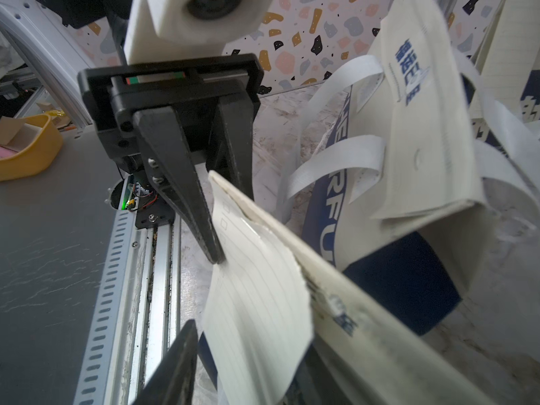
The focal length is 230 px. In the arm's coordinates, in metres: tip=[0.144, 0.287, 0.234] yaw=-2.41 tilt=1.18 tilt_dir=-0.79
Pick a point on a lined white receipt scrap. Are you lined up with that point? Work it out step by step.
Lined white receipt scrap: at (278, 326)
Going straight down, the gripper lands at: (266, 381)
Error right in the picture ≈ 0.015 m
Error up in the picture ≈ -0.003 m
Picture right, in the arm's axes = (cos(yaw), sin(yaw)) = (cos(-2.41), sin(-2.41)) = (-0.744, -0.668)
Picture up, in the arm's axes = (-sin(yaw), cos(yaw)) = (0.668, -0.744)
Move = error right * picture right + error up * picture up = 0.015 * (-0.744, -0.668) + (-0.003) * (0.668, -0.744) = (-0.013, -0.008) m
Goal = tip + move = (0.144, 0.287) + (-0.013, -0.008) = (0.131, 0.279) m
Length of the move = sqrt((-0.013)^2 + (-0.008)^2) = 0.015 m
Lined up (within 0.02 m)? 0.015 < 0.02, so yes
